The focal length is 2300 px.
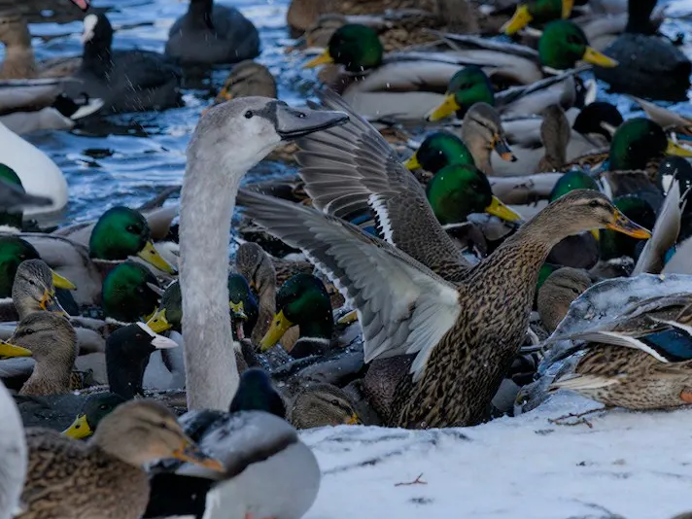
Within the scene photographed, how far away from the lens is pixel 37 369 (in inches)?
356

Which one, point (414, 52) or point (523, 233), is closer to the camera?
point (523, 233)

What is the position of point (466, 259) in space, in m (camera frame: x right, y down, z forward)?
(0.50, 0.00, 9.72)

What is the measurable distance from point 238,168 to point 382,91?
21.0 ft

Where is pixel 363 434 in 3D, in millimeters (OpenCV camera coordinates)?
(50, 522, 6867)

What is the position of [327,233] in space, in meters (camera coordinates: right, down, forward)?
(-0.06, -0.09, 7.63)

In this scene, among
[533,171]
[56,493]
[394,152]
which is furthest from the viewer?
[533,171]

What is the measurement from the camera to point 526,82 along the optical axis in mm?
13722

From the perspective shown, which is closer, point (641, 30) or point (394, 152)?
point (394, 152)

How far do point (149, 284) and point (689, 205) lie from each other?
94.1 inches

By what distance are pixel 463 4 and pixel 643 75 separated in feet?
5.35

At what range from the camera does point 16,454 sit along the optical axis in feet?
15.8

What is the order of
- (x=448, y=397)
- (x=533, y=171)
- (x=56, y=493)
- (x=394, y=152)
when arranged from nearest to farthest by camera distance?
(x=56, y=493) < (x=448, y=397) < (x=394, y=152) < (x=533, y=171)

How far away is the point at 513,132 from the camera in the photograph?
1241cm

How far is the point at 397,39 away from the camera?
1467 centimetres

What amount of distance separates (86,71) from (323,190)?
15.9ft

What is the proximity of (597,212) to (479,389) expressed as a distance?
81 cm

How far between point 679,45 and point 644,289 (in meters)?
6.80

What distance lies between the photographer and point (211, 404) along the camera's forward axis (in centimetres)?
733

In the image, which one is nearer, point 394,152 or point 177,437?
point 177,437

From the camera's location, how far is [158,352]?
354 inches

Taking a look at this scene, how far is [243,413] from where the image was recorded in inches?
236

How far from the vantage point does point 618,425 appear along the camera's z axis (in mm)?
6935
